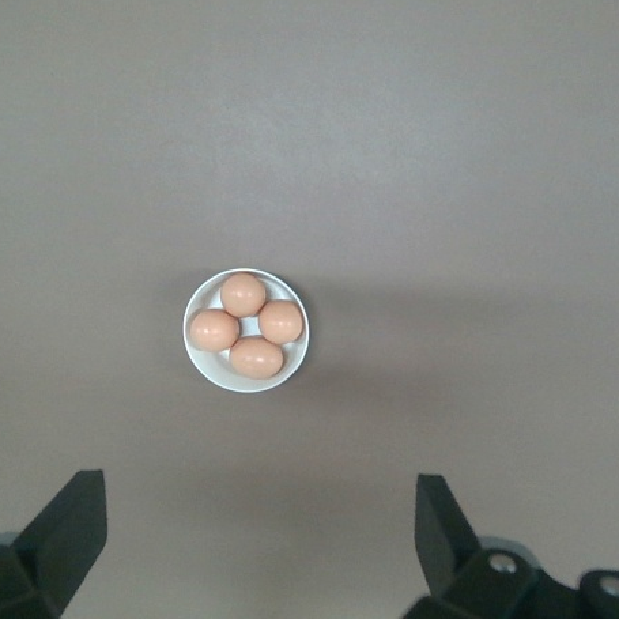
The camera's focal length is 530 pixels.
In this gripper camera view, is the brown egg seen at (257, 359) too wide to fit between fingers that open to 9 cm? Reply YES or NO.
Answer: NO
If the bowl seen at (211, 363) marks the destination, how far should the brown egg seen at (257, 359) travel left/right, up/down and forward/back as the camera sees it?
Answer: 5 cm to the left; 1 cm down; 2 cm forward
